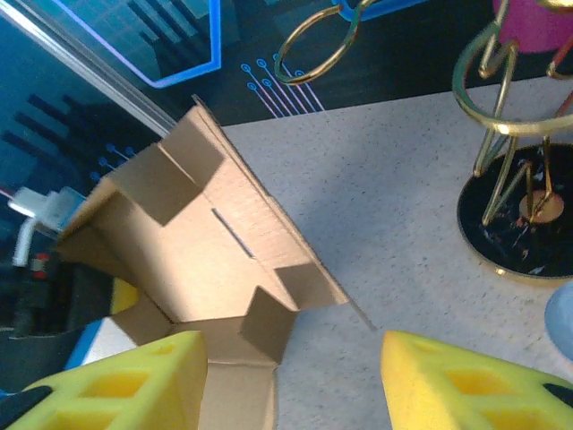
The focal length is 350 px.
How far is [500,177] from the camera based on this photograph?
254mm

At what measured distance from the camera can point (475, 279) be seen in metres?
0.37

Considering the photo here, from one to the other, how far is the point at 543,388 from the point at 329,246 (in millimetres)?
429

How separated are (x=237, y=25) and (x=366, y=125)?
9.74 inches

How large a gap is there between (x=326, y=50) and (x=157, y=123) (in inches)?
19.11

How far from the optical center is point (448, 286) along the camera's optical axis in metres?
0.38

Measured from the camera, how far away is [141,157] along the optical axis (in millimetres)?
194

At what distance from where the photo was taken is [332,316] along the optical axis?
439mm

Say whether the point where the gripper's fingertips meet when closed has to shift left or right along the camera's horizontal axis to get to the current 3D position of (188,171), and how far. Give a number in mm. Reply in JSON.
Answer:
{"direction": "left", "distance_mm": 59}

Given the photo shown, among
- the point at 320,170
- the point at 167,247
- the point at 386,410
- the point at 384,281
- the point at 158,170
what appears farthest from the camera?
the point at 320,170

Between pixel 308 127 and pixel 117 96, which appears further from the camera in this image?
pixel 117 96

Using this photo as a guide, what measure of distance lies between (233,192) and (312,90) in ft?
1.48

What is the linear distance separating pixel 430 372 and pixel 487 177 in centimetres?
38.4

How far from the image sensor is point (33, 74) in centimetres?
66.0

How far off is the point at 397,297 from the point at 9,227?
0.69 m

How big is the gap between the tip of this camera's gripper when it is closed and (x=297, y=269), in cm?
11.8

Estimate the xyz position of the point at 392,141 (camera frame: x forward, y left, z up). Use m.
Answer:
(0.512, -0.153, 0.113)

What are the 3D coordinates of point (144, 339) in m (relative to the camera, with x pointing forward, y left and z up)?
(0.350, 0.144, -0.121)

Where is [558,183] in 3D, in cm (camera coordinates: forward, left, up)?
(34.6, -27.0, 3.5)

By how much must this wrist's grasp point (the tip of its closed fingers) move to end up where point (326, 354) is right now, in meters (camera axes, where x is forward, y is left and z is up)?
(0.328, -0.045, -0.129)

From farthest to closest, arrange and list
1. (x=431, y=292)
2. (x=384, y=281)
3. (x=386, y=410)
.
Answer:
1. (x=384, y=281)
2. (x=431, y=292)
3. (x=386, y=410)

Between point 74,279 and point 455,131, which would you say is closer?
point 74,279

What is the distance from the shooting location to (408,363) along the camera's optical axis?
0.240 feet

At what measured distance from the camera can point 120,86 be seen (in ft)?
2.48

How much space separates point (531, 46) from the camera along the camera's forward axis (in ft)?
0.95

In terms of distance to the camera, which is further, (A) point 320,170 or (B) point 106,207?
(A) point 320,170

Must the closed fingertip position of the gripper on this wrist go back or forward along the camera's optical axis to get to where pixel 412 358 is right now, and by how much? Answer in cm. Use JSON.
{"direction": "back", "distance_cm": 2.0}
